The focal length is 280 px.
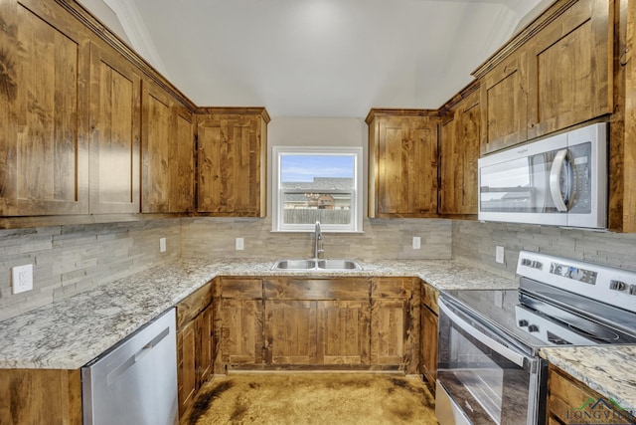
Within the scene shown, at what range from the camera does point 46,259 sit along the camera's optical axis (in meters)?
1.52

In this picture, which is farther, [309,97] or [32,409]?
[309,97]

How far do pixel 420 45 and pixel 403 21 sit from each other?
0.85 ft

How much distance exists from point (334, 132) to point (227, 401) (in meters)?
2.60

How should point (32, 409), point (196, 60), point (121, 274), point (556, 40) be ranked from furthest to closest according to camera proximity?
1. point (196, 60)
2. point (121, 274)
3. point (556, 40)
4. point (32, 409)

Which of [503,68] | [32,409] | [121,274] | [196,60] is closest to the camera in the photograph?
[32,409]

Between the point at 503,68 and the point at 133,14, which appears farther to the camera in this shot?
the point at 133,14

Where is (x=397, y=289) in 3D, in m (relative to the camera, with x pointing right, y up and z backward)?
(0.68, -0.65, -2.39)

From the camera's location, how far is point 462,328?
1.58 meters

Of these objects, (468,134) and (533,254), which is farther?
(468,134)

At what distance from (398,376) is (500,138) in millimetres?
1995

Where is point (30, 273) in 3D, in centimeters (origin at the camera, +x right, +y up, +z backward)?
(-145, -31, -142)

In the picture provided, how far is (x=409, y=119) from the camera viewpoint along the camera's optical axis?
2699mm

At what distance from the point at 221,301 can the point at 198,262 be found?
2.03 feet

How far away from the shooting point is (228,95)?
2777mm

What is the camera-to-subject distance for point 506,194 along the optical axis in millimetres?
1592

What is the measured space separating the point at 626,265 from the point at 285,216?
2.56 m

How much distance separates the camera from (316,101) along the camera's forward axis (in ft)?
9.34

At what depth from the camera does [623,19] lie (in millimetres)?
1044

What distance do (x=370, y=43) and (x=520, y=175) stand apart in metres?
1.66

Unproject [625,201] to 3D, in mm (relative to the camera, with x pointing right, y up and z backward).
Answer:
(1126, 40, -1035)

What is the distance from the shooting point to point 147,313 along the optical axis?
1.42 metres

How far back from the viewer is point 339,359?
2387mm
